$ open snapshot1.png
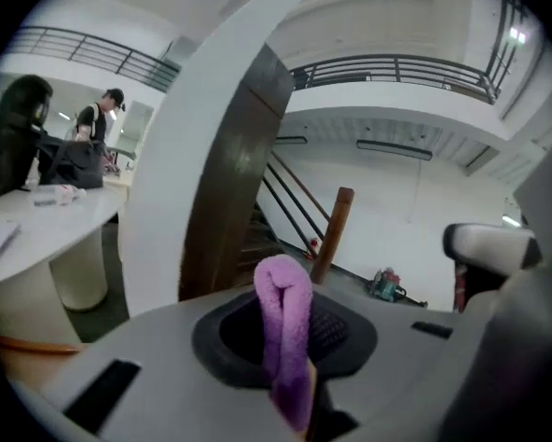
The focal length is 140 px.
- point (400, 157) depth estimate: 1.8 m
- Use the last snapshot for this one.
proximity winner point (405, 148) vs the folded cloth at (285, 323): The folded cloth at (285, 323)
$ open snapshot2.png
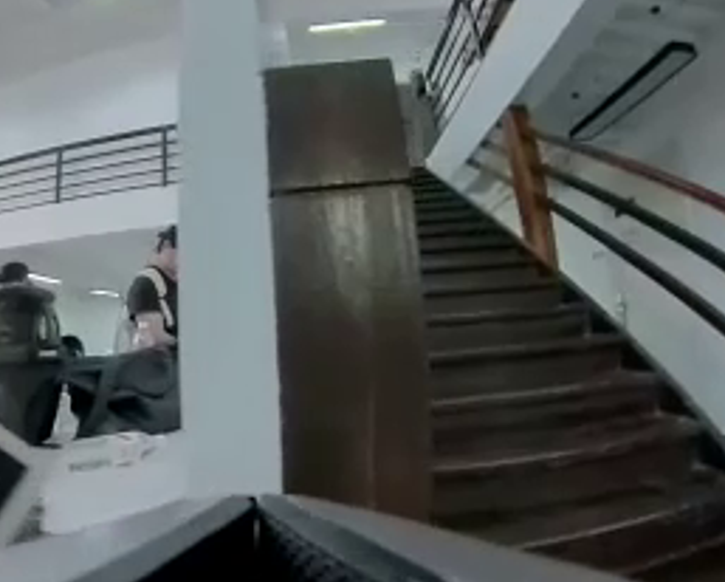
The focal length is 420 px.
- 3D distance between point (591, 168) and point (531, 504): 2.7 m
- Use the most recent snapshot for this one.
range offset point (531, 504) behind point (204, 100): 0.7 m
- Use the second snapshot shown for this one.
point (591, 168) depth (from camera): 3.1 m
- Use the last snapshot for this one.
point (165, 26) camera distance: 4.5 m
